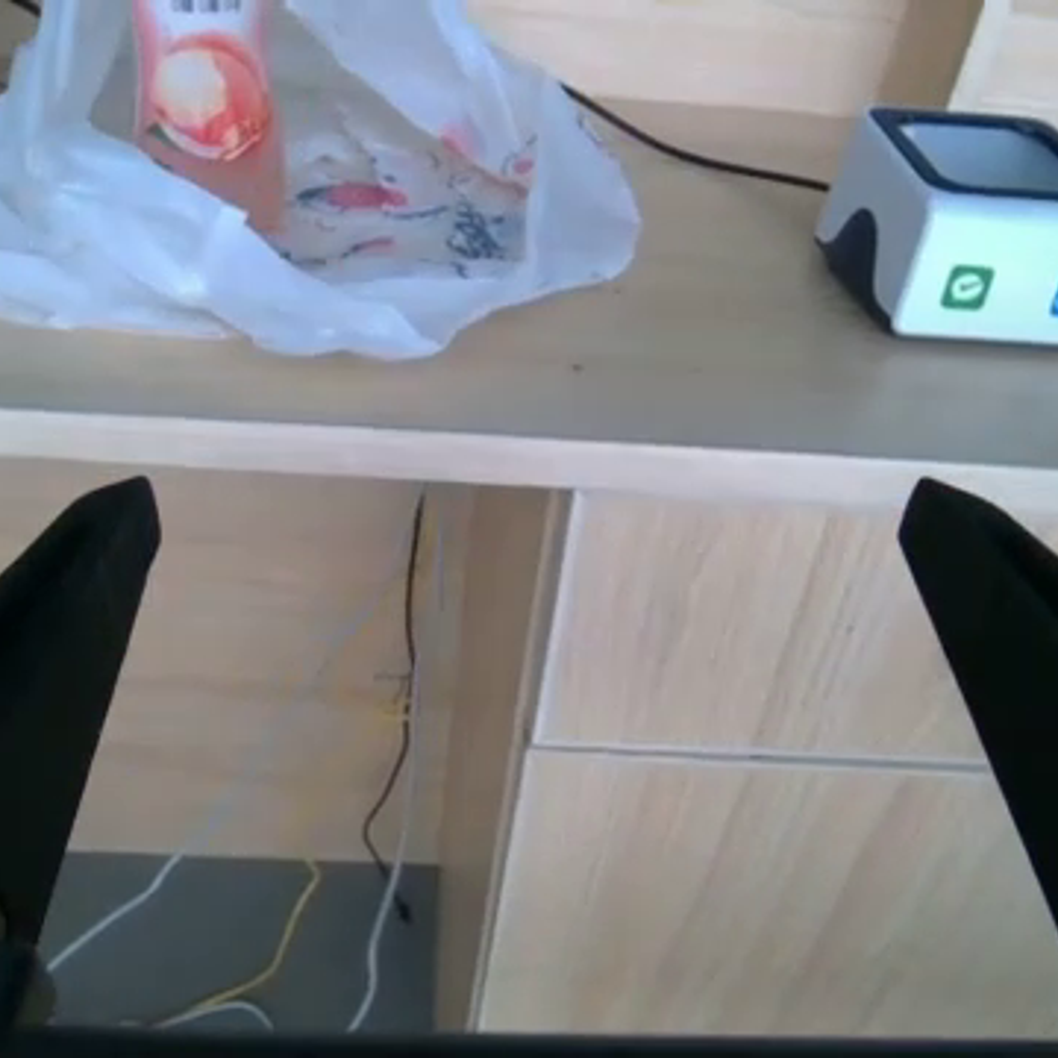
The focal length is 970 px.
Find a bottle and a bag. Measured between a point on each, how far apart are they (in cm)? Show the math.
Bottle: at (204, 104), depth ≈ 40.4 cm
Bag: at (456, 207), depth ≈ 47.8 cm
Offset in the image plane ≈ 10.7 cm
Depth offset = 47.8 - 40.4 = 7.4 cm
Total distance = sqrt(offset in the image plane^2 + depth offset^2) = sqrt(10.7^2 + 7.4^2) = 13.0 cm
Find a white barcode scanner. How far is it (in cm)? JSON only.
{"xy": [985, 236], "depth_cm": 38.2}
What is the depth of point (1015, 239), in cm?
38.2
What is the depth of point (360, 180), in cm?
50.4
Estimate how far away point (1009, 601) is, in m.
0.107
